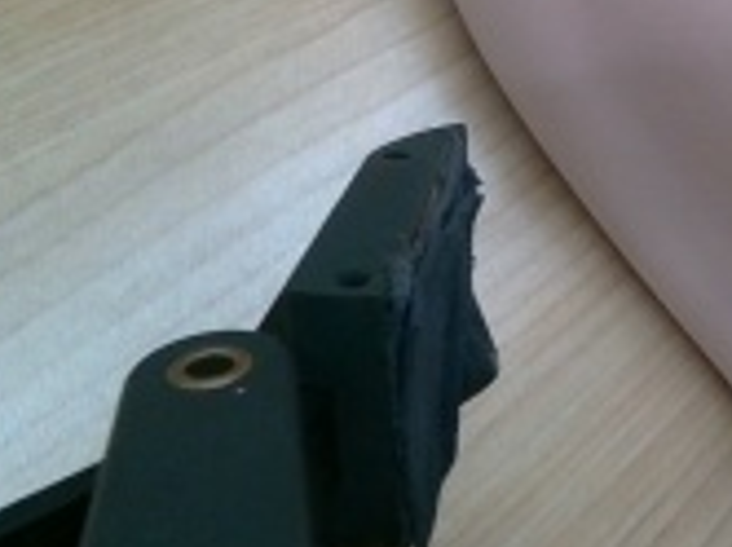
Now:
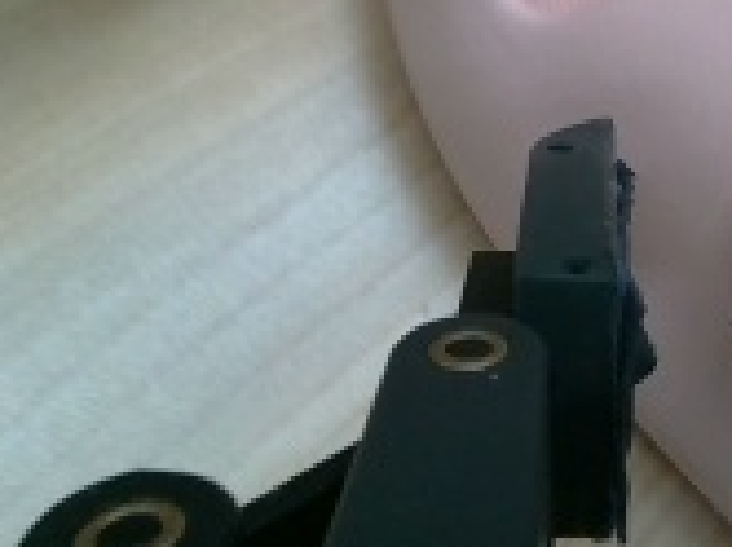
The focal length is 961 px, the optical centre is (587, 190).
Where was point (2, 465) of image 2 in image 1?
[73, 199]
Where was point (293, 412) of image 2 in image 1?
[312, 191]
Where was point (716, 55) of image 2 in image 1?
out of view
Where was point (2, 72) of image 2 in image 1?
out of view
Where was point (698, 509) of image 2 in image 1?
[647, 315]
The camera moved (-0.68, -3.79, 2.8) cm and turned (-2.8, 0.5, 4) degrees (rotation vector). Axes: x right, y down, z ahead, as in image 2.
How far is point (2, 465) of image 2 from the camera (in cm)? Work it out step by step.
In image 1: (73, 199)
Lens distortion: small
With the camera's turn undone = (73, 199) rotated by (2.8, -0.5, -4) degrees = (63, 188)
Disparity in y = 188 - 465 = -277 px
Pixels from centre = 188 - 190 = -2 px
Depth = (focal length * move down - pixels from centre * move ahead) / disparity = (961 * (-3.79) - (-2) * 2.8) / (-277) = (-3642.19 - (-5.6)) / (-277) = -3636.59 / (-277) = 13.1 cm
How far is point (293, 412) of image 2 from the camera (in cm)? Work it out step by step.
In image 1: (312, 191)
Lens distortion: small
With the camera's turn undone = (312, 191) rotated by (2.8, -0.5, -4) degrees = (302, 164)
Disparity in y = 164 - 412 = -248 px
Pixels from centre = 164 - 190 = -26 px
Depth = (focal length * move down - pixels from centre * move ahead) / disparity = (961 * (-3.79) - (-26) * 2.8) / (-248) = (-3642.19 - (-72.8)) / (-248) = -3569.39 / (-248) = 14.4 cm
